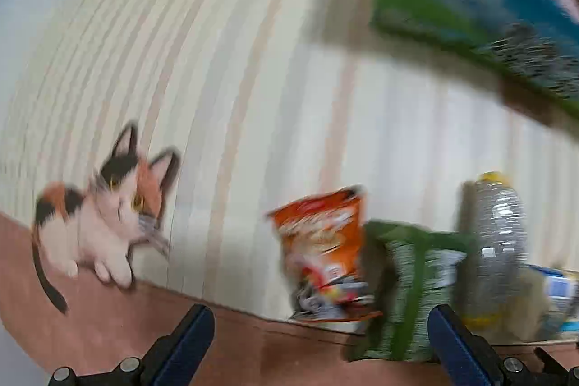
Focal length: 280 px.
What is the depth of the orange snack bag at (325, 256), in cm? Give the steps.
Physical size ≈ 8.8 cm
Edge pixels: (313, 196), (339, 321)
Size in pixels = √((339 − 313)² + (321 − 196)²) = 128 px
Depth = focal length × physical size / size in pixels = 280 × 8.8 / 128 = 19.2 cm
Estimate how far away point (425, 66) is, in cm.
20.7
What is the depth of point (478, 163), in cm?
20.7
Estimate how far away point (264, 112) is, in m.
0.214
